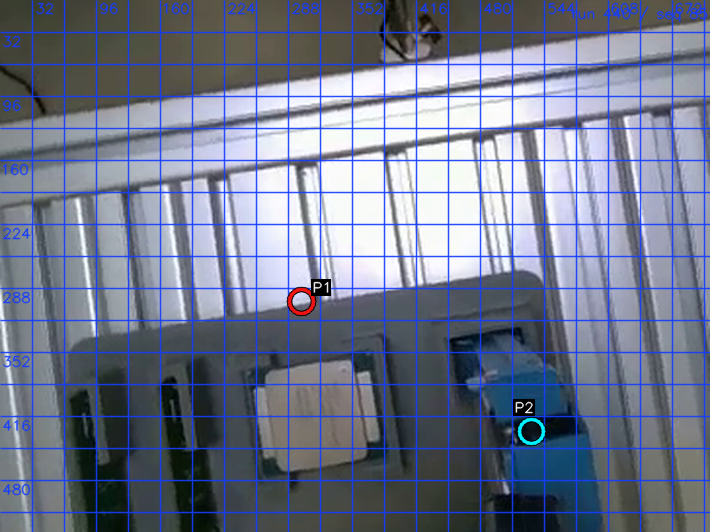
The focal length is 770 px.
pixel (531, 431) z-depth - 0.177 m
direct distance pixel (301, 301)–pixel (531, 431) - 0.178 m
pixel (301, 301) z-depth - 0.341 m
